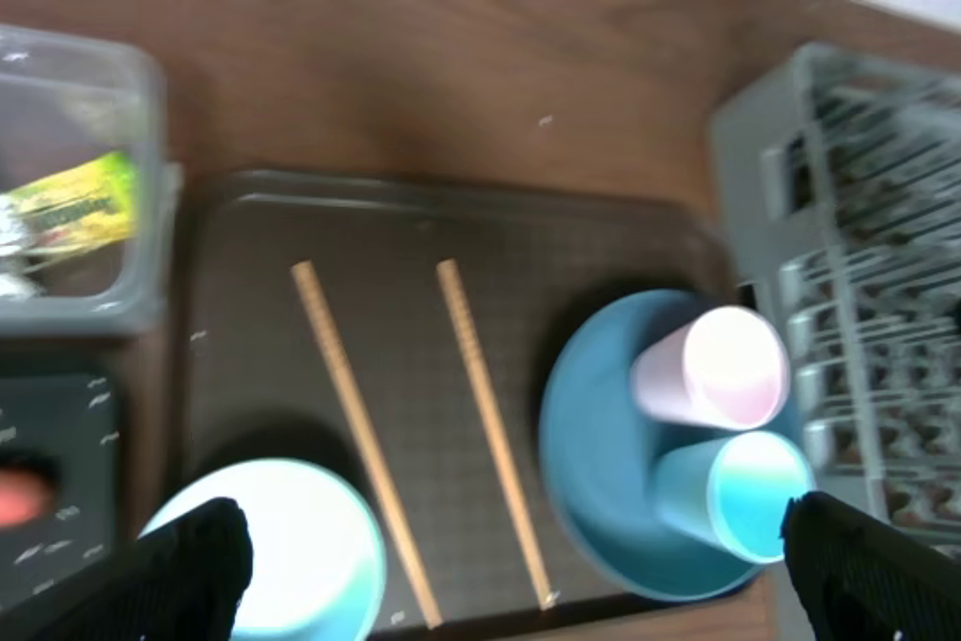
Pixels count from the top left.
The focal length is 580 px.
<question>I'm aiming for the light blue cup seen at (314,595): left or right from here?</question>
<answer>left</answer>
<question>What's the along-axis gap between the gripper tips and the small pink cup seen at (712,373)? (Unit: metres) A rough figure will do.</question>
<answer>roughly 0.26 m</answer>
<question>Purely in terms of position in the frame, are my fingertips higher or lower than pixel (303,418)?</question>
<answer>lower</answer>
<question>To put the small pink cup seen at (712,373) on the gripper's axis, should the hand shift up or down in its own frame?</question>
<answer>down</answer>
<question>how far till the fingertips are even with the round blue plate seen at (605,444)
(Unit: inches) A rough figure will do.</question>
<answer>roughly 10 in</answer>
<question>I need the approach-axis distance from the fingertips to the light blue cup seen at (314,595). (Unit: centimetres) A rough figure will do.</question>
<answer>roughly 15 cm</answer>
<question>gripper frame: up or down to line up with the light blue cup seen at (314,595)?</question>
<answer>down</answer>
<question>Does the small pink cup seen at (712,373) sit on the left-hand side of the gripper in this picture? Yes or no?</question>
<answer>no</answer>
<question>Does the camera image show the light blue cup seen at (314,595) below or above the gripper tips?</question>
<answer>below</answer>
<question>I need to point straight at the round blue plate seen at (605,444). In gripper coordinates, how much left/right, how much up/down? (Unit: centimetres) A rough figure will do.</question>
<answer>right 7 cm, down 19 cm</answer>
